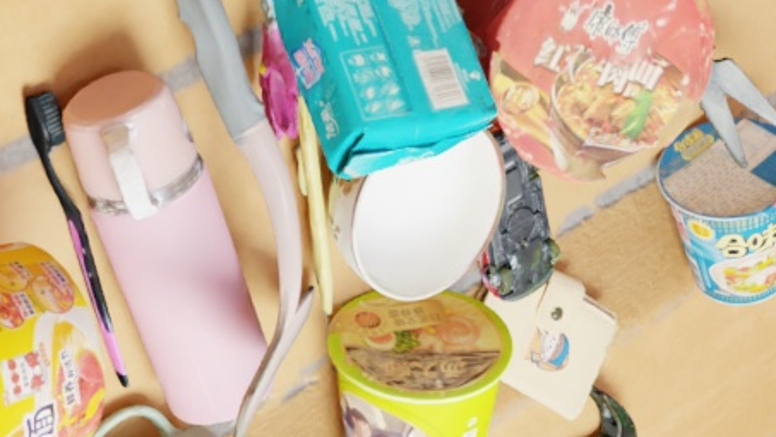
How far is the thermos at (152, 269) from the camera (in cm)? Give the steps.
Edges: (92, 80), (232, 422)
Actual size across the view: about 19.5 cm
Apparent size = sqrt((232 - 92)^2 + (422 - 80)^2) = 370 px
Focal length: about 1570 px
Depth = focal length * actual size / apparent size = 1570 * 19.5 / 370 = 82.7 cm
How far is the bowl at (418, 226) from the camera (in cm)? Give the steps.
Edges: (336, 248), (505, 187)
Actual size across the view: about 10.5 cm
Apparent size = sqrt((505 - 336)^2 + (248 - 187)^2) = 180 px
Depth = focal length * actual size / apparent size = 1570 * 10.5 / 180 = 91.6 cm
